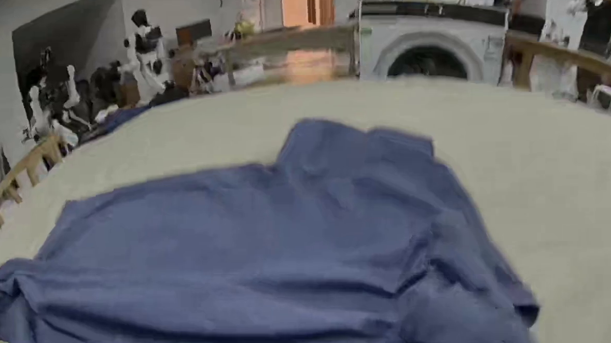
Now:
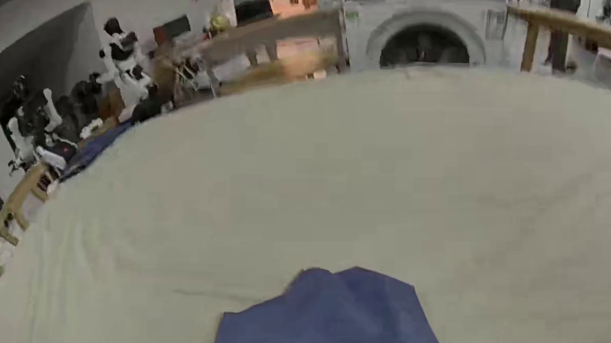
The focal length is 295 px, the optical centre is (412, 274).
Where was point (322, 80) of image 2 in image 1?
[332, 83]
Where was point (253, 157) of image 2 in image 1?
[270, 124]
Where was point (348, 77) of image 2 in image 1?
[357, 82]
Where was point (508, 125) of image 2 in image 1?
[486, 117]
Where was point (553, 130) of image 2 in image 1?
[526, 124]
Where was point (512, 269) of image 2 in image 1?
[470, 192]
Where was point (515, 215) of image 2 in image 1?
[478, 165]
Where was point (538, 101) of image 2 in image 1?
[518, 106]
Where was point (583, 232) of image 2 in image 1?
[537, 180]
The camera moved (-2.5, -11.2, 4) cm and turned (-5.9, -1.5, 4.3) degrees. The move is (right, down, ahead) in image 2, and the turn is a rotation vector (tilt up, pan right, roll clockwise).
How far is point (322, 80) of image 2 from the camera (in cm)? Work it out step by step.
In image 1: (332, 83)
Lens distortion: too large to triangulate
Depth ≈ 59.2 cm
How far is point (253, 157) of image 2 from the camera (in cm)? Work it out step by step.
In image 1: (270, 124)
Lens distortion: too large to triangulate
Depth ≈ 36.4 cm
